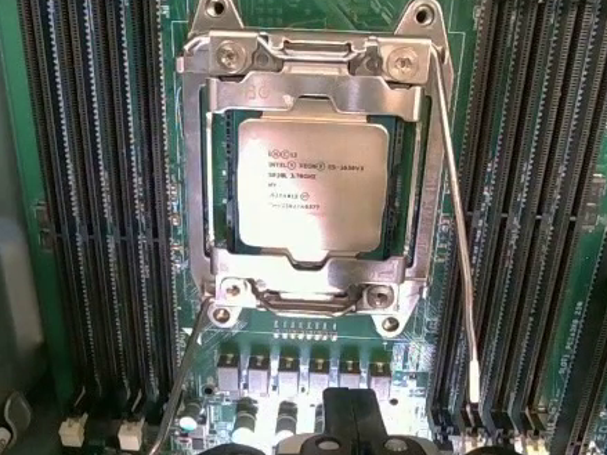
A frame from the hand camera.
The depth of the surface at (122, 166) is sixteen centimetres.
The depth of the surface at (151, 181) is sixteen centimetres.
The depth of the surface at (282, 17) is fifteen centimetres.
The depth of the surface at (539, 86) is fifteen centimetres.
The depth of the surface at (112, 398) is nineteen centimetres.
